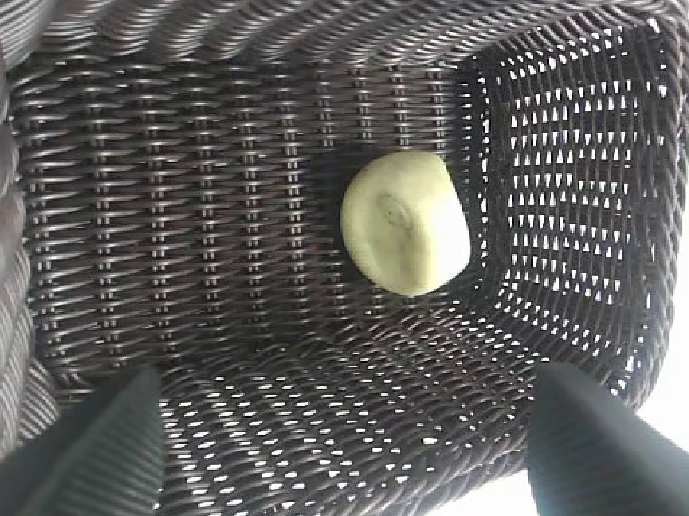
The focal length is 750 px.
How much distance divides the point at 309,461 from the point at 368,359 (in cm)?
7.0

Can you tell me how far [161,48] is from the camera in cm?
26.3

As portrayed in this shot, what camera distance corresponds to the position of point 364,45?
296mm

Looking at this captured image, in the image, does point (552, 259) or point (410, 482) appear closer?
point (410, 482)

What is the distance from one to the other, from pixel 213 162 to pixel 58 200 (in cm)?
6.0

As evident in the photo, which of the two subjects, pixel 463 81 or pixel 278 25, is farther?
pixel 463 81

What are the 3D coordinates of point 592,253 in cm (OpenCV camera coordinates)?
(11.0, -0.2, 33.0)

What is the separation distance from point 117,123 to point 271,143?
6.3cm

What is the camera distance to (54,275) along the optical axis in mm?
265

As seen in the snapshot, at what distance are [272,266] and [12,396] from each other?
13.6 cm

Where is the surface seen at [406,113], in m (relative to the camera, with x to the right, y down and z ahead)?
(0.028, -0.066, 0.340)

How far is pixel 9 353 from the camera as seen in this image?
193 mm

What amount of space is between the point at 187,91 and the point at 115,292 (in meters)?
0.080

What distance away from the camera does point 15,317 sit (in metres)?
0.214

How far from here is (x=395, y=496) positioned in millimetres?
247

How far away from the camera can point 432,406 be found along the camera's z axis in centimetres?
29.4

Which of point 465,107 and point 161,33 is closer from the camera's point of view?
point 161,33

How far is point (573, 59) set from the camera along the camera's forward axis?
1.062 feet

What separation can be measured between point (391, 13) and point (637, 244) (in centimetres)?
14.3

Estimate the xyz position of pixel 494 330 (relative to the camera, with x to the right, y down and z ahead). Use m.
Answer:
(0.070, 0.034, 0.351)

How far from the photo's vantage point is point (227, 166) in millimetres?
296
